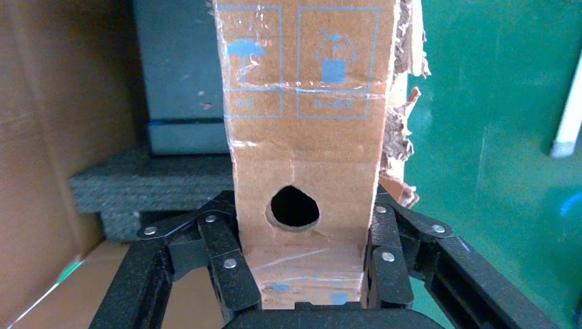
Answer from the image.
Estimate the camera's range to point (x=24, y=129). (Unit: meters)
Roughly 0.289 meters.
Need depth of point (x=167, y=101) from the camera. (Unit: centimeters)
Roughly 38.6 centimeters.
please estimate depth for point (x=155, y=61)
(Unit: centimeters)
Roughly 37.3 centimeters.
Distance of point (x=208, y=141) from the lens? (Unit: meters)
Roughly 0.380 meters.
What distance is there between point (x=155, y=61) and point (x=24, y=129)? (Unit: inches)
Roughly 6.2 inches.
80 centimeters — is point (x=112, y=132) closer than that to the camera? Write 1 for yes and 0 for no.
1
